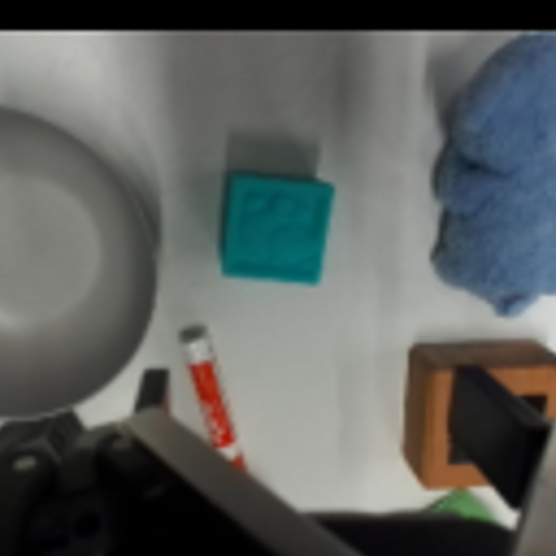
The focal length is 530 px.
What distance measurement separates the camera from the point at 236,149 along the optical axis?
12.83 inches

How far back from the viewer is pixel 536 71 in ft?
0.91

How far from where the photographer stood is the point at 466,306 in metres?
0.37

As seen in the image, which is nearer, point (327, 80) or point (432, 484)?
point (327, 80)

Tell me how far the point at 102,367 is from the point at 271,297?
119mm

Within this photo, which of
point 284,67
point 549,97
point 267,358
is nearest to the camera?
point 549,97

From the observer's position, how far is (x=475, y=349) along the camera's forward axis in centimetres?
37.0

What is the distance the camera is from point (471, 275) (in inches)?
13.05

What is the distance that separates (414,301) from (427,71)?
0.464 ft

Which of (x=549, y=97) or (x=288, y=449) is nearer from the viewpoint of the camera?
(x=549, y=97)

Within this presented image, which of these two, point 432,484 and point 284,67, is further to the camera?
point 432,484

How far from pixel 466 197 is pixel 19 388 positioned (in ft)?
0.94

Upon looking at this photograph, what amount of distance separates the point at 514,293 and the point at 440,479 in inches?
5.33

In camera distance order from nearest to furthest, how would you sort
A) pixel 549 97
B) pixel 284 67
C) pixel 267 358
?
pixel 549 97 → pixel 284 67 → pixel 267 358

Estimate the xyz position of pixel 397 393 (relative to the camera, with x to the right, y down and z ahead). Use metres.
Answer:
(0.083, 0.082, 0.380)

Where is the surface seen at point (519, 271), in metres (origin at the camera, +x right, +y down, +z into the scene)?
(0.135, -0.003, 0.321)

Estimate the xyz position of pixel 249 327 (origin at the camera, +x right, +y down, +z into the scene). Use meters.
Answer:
(-0.020, 0.034, 0.353)

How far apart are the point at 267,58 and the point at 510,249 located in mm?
177

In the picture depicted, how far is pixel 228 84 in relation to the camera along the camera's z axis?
317 millimetres

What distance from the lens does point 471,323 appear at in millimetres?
375

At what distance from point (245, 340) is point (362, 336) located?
0.08 metres

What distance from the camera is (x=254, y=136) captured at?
0.33 m

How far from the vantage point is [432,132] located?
34.1cm
